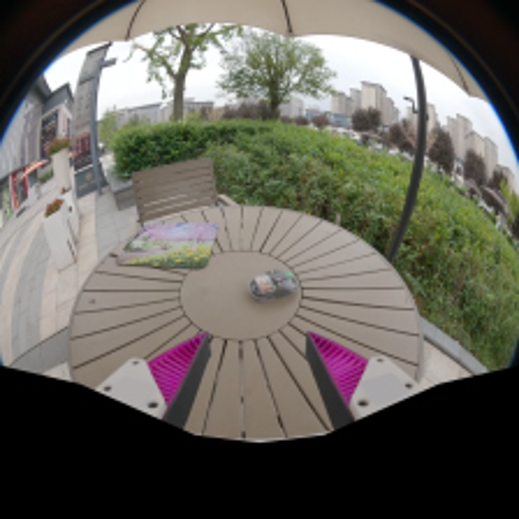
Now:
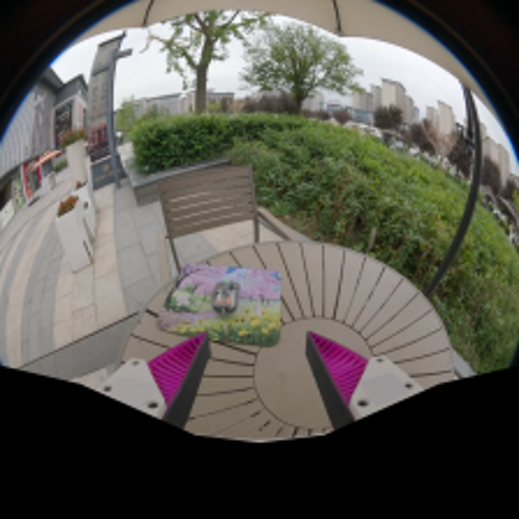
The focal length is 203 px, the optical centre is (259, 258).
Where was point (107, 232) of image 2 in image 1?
[90, 235]
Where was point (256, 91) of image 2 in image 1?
[232, 98]
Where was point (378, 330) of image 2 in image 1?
[307, 261]
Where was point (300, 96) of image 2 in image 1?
[274, 101]
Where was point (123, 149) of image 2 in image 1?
[105, 159]
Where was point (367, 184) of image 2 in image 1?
[331, 175]
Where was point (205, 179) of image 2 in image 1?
[171, 170]
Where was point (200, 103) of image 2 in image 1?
[177, 111]
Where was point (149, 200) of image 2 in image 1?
[128, 204]
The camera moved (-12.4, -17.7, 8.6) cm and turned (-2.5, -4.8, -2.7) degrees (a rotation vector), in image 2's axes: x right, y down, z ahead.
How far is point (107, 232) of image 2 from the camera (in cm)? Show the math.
In image 1: (90, 235)
Lens distortion: too large to triangulate
Depth by eye ≈ 207.9 cm
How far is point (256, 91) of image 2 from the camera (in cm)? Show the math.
In image 1: (232, 98)
Lens distortion: too large to triangulate
Depth by eye ≈ 439.9 cm
